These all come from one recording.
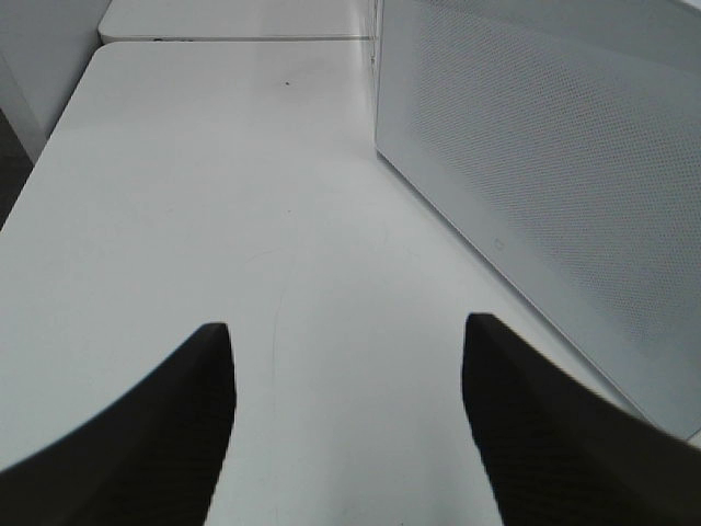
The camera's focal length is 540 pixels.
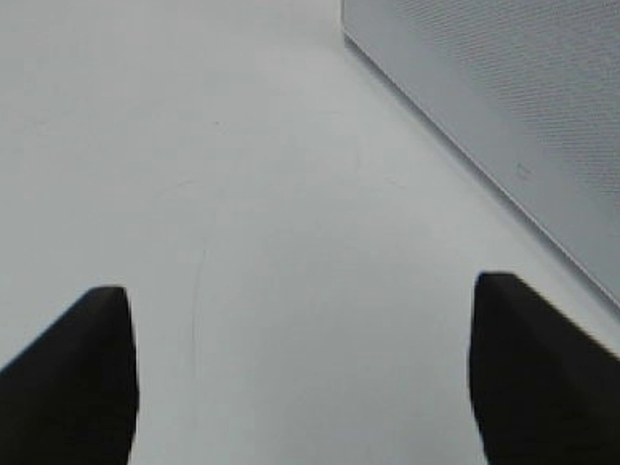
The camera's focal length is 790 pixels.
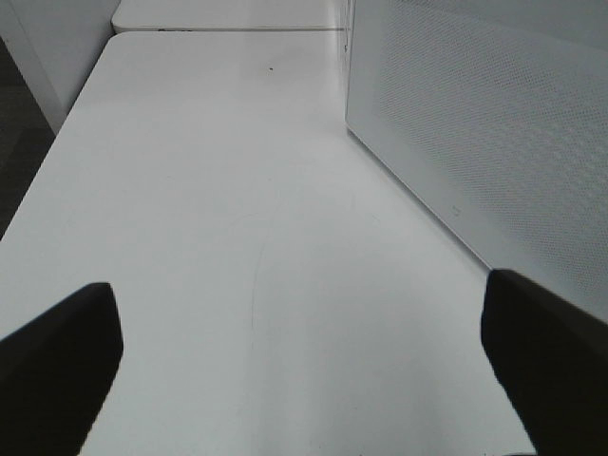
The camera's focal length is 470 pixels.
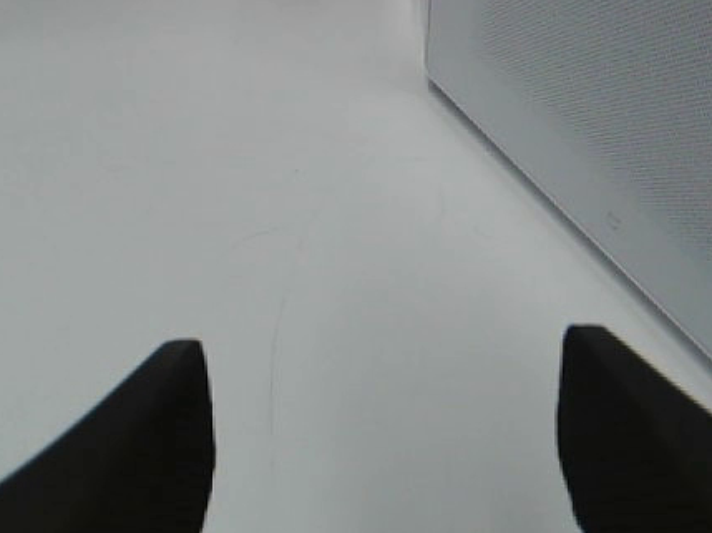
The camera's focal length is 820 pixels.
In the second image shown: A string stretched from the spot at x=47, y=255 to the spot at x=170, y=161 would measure 8.9 cm.
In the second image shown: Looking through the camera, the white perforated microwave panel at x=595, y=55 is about 33.6 cm away.
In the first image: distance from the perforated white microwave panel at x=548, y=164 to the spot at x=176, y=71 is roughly 47.4 cm
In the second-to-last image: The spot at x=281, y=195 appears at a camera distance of 47.7 cm.
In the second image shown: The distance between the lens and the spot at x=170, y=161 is 46.3 cm.
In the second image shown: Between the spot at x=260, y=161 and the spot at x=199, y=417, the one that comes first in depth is the spot at x=199, y=417.
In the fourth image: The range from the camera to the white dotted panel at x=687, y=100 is 33.2 cm.
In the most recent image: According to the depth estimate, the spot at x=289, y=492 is 36.1 cm from the camera.
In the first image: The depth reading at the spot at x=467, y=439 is 34.6 cm.
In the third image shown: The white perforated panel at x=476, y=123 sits 35.2 cm from the camera.
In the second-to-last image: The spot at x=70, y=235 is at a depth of 45.2 cm.
